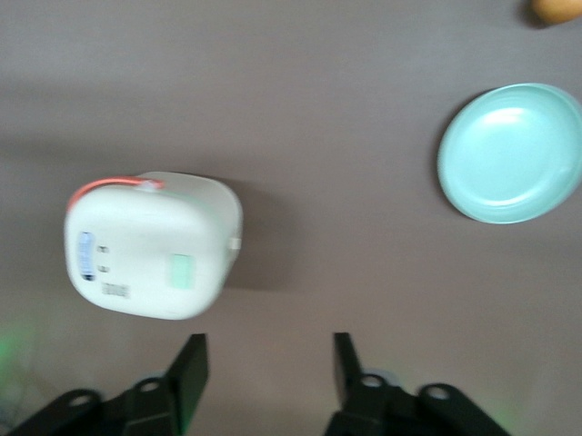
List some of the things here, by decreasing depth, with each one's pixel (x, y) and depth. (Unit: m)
- turquoise plate: [513, 153]; 0.504 m
- white plastic device: [155, 244]; 0.408 m

